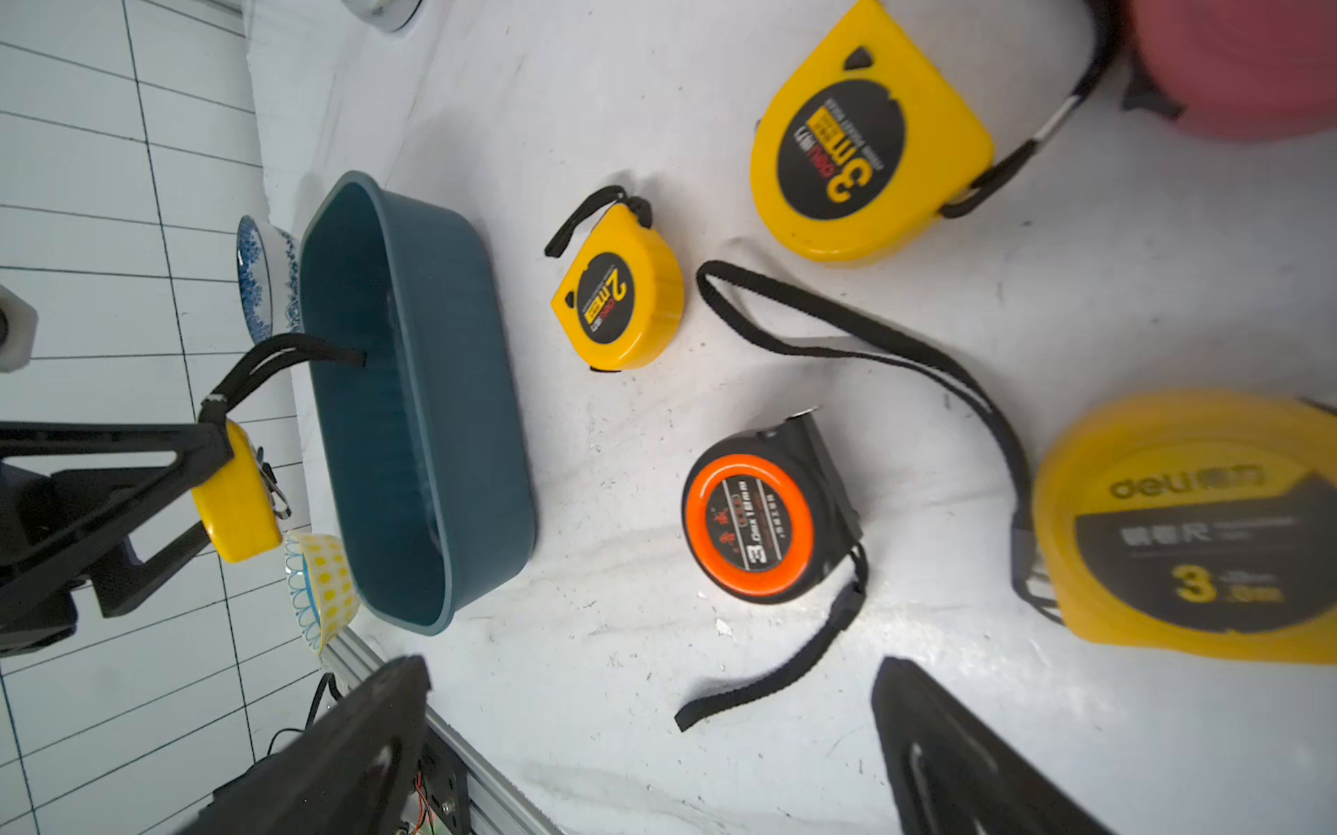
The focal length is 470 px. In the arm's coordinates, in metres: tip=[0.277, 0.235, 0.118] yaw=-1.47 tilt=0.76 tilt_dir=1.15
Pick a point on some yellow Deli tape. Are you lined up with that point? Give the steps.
Yellow Deli tape: at (1186, 528)
Going straight down, the gripper lands at: (792, 570)
Error right in the image ≈ 0.081 m
Error up in the image ≈ 0.029 m
Image right, in the arm's axes = (cos(yaw), sin(yaw)) = (cos(-1.47), sin(-1.47)) = (0.101, -0.995)
Image up, in the arm's axes = (-sin(yaw), cos(yaw)) = (0.995, 0.101)
Move = error right × image right + error up × image up = 0.081 × (0.101, -0.995) + 0.029 × (0.995, 0.101) = (0.037, -0.078) m
New position = tip + move = (0.277, 0.235) + (0.037, -0.078) = (0.314, 0.157) m
Length of the move = √(0.037² + (-0.078)²) = 0.086 m
Lined up (within 0.02 m)? 0.086 ≥ 0.02, so no
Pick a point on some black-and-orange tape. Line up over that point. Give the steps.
Black-and-orange tape: at (767, 506)
Going straight down, the gripper lands at: (792, 570)
Error right in the image ≈ -0.009 m
Error up in the image ≈ 0.018 m
Image right, in the arm's axes = (cos(yaw), sin(yaw)) = (cos(-1.47), sin(-1.47)) = (0.101, -0.995)
Image up, in the arm's axes = (-sin(yaw), cos(yaw)) = (0.995, 0.101)
Move = error right × image right + error up × image up = -0.009 × (0.101, -0.995) + 0.018 × (0.995, 0.101) = (0.017, 0.011) m
New position = tip + move = (0.277, 0.235) + (0.017, 0.011) = (0.294, 0.246) m
Length of the move = √(0.017² + 0.011²) = 0.02025 m
Already lined up (within 0.02 m)? 0.02025 ≥ 0.02, so no
